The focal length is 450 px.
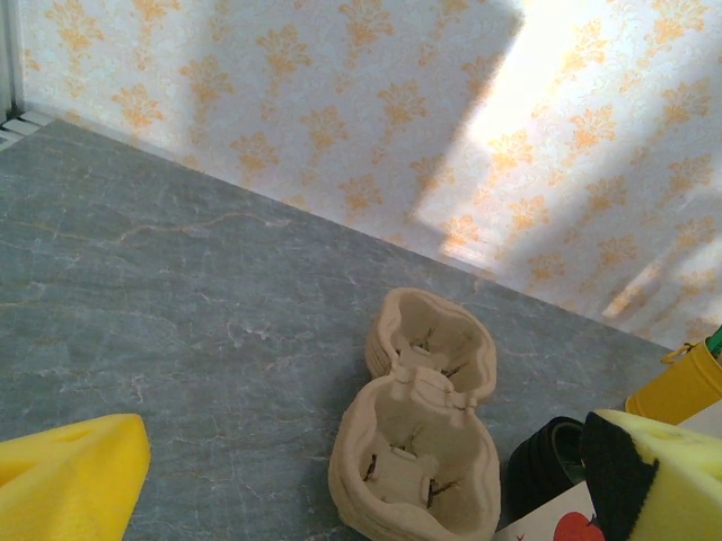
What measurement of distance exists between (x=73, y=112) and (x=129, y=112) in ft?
0.221

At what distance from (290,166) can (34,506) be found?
521 mm

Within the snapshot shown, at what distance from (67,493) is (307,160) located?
0.510 m

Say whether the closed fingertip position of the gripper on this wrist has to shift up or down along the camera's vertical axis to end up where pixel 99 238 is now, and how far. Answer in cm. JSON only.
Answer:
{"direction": "up", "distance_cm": 6.5}

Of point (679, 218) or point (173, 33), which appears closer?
point (173, 33)

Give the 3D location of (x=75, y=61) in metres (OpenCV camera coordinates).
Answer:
(-0.316, -0.237, 0.495)

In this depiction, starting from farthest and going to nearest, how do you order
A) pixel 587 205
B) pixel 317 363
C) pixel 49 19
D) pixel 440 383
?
pixel 587 205, pixel 49 19, pixel 317 363, pixel 440 383

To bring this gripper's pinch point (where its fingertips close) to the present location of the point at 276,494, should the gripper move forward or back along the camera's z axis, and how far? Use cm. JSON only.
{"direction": "forward", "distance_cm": 20.1}

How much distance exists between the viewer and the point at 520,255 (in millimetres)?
619

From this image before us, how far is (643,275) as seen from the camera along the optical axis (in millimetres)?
630

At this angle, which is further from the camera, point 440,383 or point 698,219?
point 698,219

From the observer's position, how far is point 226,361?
355 millimetres

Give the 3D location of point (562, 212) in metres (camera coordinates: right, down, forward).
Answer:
(0.270, -0.077, 0.576)

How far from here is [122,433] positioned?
0.087 metres

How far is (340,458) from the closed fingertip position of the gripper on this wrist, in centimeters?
18.5

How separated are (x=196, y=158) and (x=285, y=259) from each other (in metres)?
0.195

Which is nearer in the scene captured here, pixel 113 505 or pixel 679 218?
pixel 113 505

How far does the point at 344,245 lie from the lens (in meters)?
0.538

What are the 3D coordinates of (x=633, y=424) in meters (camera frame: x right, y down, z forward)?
(0.051, 0.028, 0.081)

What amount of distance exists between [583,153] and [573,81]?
0.089m

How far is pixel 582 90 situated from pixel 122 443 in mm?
548

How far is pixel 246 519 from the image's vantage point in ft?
0.906

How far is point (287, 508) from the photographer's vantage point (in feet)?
0.950

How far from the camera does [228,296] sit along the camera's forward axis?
0.406 meters

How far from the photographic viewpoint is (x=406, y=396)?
31.3 centimetres

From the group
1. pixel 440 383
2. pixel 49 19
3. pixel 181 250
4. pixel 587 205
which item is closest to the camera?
pixel 440 383

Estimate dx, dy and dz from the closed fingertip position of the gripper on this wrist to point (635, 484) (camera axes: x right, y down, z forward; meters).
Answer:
(0.047, 0.002, -0.018)
